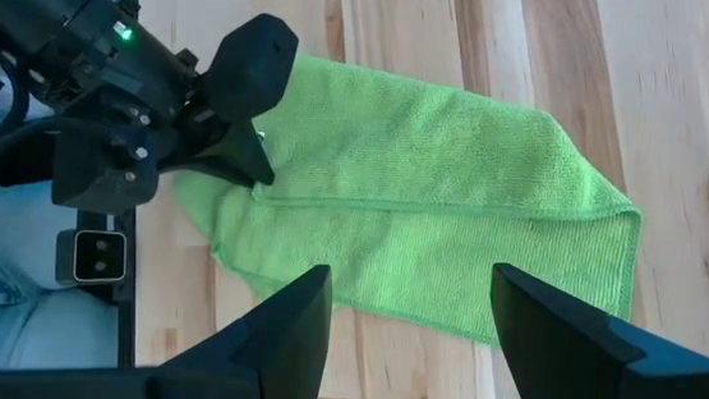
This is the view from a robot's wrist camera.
| the spot at pixel (x=243, y=46) range from camera | 20.7 cm |
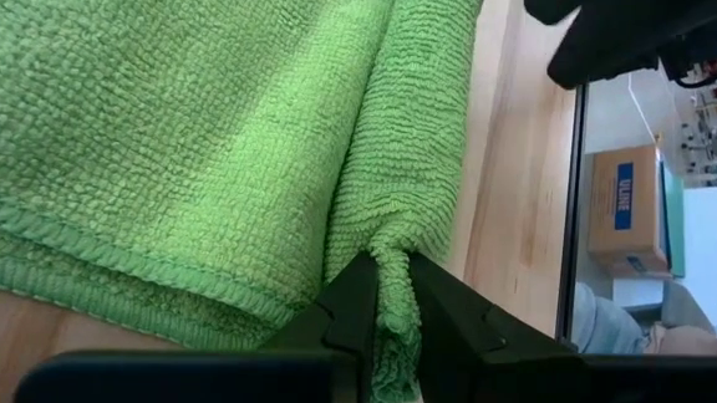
| the spot at pixel (x=193, y=279) range from camera | 8.5 cm |
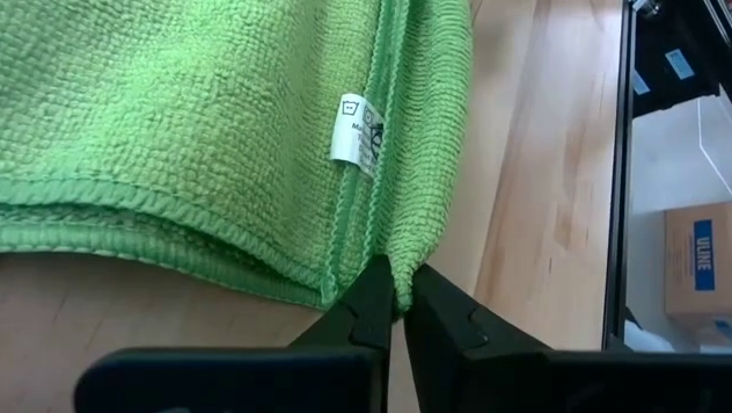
| the spot at pixel (x=329, y=198) range from camera | 11.3 cm |
